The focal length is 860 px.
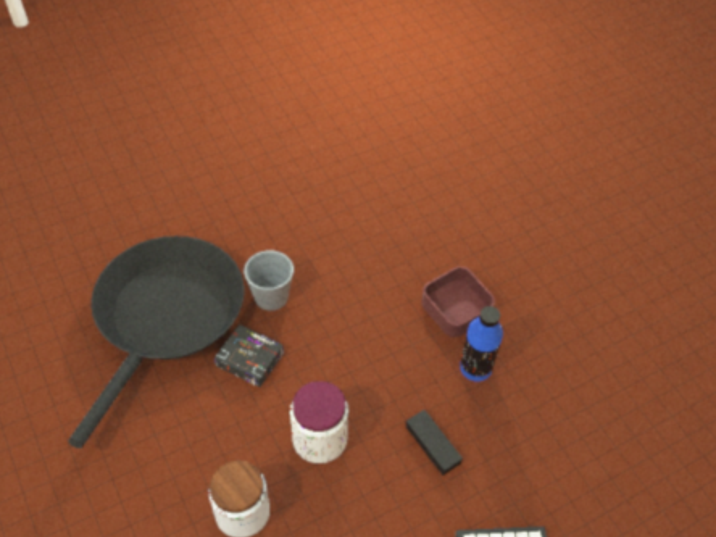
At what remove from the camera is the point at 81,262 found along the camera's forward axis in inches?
59.11

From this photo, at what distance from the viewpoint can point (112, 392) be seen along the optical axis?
1291mm

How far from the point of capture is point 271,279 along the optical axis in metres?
1.471

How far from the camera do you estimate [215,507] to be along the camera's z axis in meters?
1.160

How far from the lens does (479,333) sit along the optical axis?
4.210 feet

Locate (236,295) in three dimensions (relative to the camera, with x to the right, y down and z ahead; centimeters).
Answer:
(-20.0, 4.6, 143.6)

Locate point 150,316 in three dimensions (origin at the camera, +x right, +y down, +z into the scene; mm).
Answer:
(-338, 80, 1434)

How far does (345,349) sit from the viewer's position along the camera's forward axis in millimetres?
1409

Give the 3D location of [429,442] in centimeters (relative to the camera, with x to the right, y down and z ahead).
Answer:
(10.9, 26.4, 128.9)

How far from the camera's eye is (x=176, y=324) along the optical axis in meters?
1.426

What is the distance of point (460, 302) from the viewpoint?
4.807ft

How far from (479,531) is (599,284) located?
1.689 ft

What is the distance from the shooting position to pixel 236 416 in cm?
133.4
